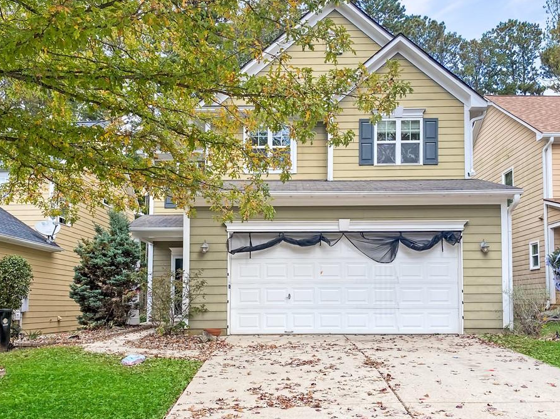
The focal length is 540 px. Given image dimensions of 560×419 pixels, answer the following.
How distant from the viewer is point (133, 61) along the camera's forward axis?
18.5 ft

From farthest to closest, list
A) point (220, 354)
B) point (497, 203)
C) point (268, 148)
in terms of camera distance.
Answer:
point (497, 203)
point (220, 354)
point (268, 148)

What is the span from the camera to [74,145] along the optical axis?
6.52 meters

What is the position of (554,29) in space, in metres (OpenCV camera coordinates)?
(14.87, -9.77, 28.97)

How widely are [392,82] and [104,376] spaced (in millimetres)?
5353

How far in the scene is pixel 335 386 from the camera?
21.8 feet

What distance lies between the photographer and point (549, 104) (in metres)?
18.9

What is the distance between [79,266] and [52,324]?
95.7 inches

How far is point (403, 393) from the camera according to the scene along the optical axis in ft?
20.6

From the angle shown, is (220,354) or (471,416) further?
(220,354)

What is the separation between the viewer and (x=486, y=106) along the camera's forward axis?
12373 mm

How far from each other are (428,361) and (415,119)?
639 cm

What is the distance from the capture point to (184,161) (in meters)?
7.42

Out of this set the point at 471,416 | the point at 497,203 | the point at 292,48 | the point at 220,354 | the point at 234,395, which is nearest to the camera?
the point at 471,416

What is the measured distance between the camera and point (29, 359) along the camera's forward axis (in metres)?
8.68

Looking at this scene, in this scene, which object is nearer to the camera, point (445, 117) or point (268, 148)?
point (268, 148)

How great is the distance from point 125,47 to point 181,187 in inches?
76.6

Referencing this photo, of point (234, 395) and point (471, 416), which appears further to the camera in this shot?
point (234, 395)

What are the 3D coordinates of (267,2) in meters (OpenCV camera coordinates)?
(-0.14, -2.21, 5.71)

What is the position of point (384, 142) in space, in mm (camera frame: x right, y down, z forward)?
(2495, -1587, 12724)

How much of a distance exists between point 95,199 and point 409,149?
754 centimetres

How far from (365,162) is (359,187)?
1272 millimetres

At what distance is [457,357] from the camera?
8.58 m
